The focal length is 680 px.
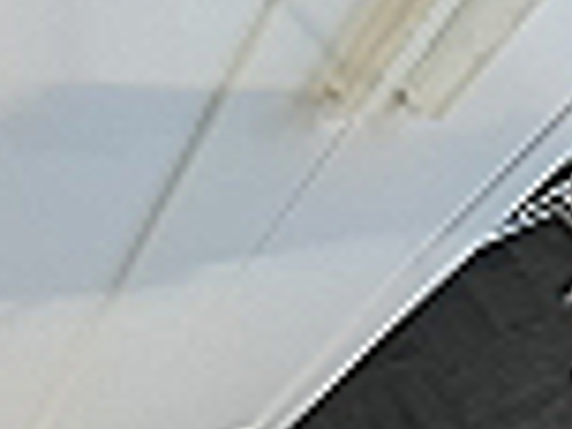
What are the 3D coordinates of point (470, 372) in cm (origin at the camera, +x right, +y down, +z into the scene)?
(46.2, 39.6, 164.1)

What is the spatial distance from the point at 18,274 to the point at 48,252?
0.080ft

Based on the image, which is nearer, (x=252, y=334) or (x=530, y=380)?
(x=252, y=334)

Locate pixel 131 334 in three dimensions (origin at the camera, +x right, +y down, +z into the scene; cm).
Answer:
(-12.8, 10.1, 57.4)

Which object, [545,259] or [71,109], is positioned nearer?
[71,109]

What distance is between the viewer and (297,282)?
652 millimetres

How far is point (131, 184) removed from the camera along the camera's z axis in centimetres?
41.0

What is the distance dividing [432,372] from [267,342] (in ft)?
3.078

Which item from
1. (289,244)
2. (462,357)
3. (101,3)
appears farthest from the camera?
(462,357)

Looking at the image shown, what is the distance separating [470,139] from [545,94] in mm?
74

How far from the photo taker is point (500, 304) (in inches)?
74.26

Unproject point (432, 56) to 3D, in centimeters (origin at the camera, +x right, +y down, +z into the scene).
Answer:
(8.8, -9.5, 40.2)

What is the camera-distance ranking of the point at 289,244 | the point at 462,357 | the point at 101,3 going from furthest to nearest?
the point at 462,357 → the point at 289,244 → the point at 101,3

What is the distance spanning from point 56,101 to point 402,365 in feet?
4.437

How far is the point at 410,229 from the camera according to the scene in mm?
676

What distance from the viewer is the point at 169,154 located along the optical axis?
0.402 meters

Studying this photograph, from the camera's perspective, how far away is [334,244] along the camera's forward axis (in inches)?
24.41

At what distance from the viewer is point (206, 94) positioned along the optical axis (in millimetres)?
375

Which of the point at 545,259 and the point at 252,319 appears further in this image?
the point at 545,259

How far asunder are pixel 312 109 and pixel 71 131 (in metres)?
0.142

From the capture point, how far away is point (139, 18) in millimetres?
316

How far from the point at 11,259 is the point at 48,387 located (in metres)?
0.209

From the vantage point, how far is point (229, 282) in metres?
0.579
